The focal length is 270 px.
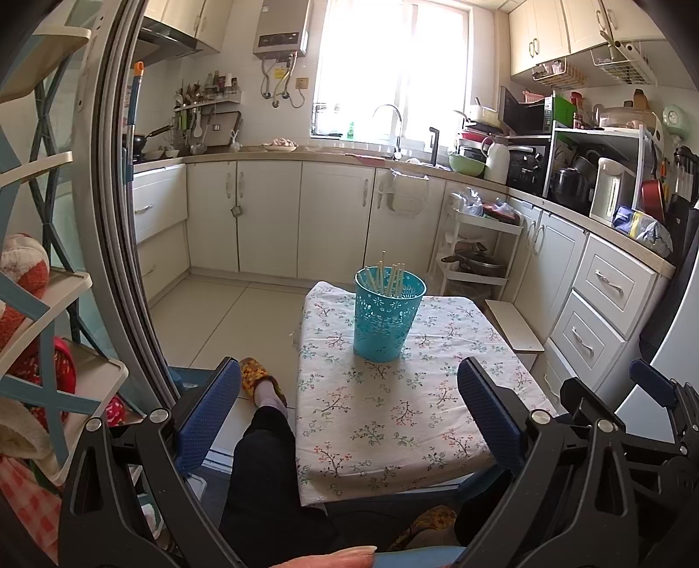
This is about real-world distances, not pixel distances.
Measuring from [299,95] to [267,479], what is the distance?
1.99 metres

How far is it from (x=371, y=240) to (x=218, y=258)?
921 millimetres

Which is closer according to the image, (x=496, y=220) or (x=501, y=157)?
(x=496, y=220)

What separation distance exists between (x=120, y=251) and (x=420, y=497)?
0.93 metres

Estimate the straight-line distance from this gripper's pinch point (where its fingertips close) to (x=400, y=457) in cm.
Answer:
30.1

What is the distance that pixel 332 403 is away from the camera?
1.348 feet

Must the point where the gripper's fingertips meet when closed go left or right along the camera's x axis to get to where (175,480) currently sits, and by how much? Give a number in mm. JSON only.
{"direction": "left", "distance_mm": 41}

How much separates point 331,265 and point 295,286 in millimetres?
260

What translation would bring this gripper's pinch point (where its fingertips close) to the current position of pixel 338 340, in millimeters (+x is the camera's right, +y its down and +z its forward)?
(-19, 87, 433)

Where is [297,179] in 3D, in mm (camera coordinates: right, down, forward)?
(-256, -527, 1282)

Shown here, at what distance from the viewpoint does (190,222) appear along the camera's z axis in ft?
4.56

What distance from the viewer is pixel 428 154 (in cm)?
164.9

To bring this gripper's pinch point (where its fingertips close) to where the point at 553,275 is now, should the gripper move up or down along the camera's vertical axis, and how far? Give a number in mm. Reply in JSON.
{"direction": "up", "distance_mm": 69}

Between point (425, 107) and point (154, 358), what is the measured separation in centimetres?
201.7

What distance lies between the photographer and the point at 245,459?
12.61 inches

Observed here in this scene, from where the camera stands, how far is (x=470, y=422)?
38.3 centimetres

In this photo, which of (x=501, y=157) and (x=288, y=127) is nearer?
(x=501, y=157)

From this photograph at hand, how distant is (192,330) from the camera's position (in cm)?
112.0

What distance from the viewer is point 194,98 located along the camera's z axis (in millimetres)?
1353

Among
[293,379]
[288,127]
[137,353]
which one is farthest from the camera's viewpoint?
[288,127]

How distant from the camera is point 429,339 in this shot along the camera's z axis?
1.957 feet

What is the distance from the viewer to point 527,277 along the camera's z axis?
1.04 meters

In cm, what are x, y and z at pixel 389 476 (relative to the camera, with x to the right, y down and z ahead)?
(5.7, 27.0, 30.3)

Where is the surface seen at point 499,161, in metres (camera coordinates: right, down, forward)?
(0.832, -0.674, 1.201)

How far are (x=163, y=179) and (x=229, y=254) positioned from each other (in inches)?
23.95

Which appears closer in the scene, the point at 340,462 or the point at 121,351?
the point at 340,462

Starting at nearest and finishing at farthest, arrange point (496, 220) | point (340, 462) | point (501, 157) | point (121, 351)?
point (340, 462) < point (121, 351) < point (496, 220) < point (501, 157)
